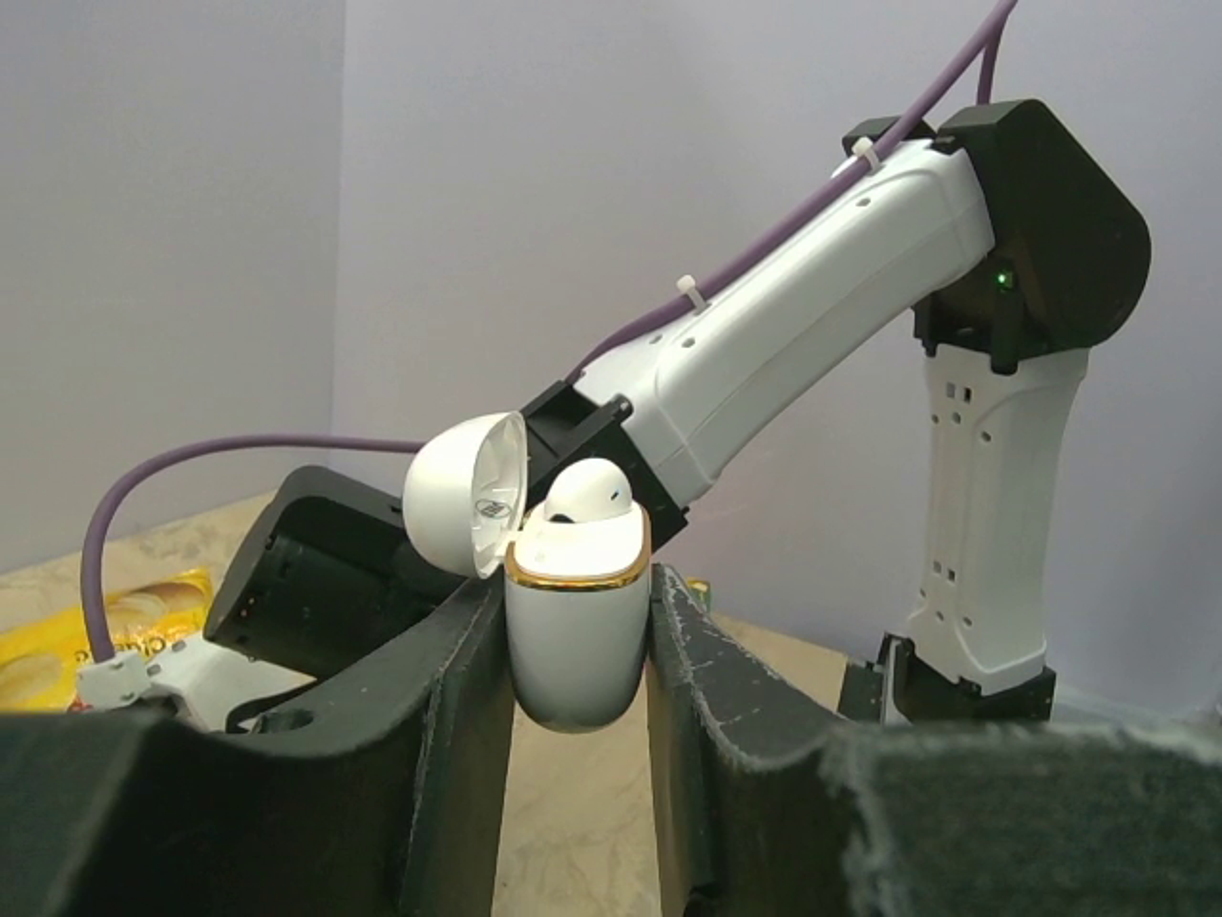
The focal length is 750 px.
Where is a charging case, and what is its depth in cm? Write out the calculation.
Location: (575, 574)
Edges: (459, 424), (636, 689)
Size in pixels = √((636 − 459)² + (689 − 424)²) = 319 px
Real size ≈ 4.9 cm
Distance = focal length × real size / size in pixels = 750 × 4.9 / 319 = 11.5 cm
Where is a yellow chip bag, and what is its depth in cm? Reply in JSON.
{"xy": [149, 616], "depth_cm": 55.0}
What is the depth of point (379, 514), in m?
0.263
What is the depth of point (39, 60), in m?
0.589
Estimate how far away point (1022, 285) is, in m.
0.318
